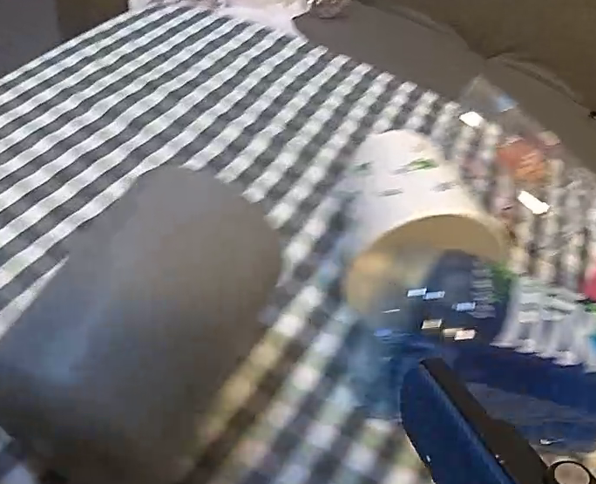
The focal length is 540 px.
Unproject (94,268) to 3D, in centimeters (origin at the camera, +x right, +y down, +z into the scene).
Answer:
(-6.3, 0.9, 16.0)

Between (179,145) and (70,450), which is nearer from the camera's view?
(70,450)

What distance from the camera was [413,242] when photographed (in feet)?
0.68

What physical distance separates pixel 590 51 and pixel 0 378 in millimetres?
1125

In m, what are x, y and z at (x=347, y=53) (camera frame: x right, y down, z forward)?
(0.091, -0.311, 0.866)

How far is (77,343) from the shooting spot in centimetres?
14.2

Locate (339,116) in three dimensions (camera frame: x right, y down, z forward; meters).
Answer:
(0.030, -0.084, 0.360)

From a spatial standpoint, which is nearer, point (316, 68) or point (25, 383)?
point (25, 383)

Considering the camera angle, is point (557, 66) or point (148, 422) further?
point (557, 66)

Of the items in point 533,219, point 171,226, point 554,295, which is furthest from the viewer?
point 533,219

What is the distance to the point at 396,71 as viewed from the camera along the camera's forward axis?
0.86 metres

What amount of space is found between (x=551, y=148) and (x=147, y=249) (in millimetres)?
233

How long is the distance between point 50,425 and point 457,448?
0.354 feet

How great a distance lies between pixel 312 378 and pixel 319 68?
10.16 inches

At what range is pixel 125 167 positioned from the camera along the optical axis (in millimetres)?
282

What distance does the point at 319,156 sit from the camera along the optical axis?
0.33 m

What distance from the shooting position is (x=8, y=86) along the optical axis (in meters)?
0.31

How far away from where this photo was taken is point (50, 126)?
290mm

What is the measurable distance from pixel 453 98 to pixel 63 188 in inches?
28.61

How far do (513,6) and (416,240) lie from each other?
963 millimetres

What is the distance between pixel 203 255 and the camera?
0.559 ft

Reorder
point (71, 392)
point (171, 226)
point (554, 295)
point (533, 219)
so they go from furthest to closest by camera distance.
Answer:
point (533, 219) > point (554, 295) > point (171, 226) > point (71, 392)

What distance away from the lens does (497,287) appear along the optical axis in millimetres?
186
